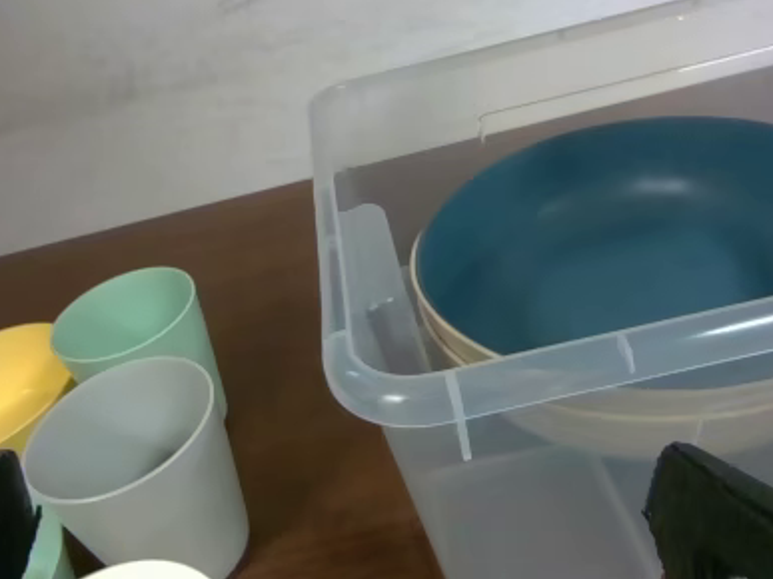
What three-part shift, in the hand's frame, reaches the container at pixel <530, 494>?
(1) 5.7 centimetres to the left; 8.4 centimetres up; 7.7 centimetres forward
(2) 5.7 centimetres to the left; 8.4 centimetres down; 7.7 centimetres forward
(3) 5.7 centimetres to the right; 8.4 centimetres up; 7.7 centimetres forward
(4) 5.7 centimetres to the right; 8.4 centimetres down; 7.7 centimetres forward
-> (4)
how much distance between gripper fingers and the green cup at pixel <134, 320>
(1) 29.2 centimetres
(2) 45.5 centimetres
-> (1)
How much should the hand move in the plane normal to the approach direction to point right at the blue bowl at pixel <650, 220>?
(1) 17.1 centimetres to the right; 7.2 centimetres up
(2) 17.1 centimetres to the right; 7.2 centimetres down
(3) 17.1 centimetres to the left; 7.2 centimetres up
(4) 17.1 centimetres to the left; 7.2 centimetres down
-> (2)
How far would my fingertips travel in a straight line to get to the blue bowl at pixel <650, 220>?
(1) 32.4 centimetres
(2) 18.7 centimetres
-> (1)
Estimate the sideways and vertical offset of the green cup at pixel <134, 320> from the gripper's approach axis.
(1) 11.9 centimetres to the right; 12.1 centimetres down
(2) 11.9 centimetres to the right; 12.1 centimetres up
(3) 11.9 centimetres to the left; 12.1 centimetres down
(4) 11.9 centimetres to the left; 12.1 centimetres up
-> (3)
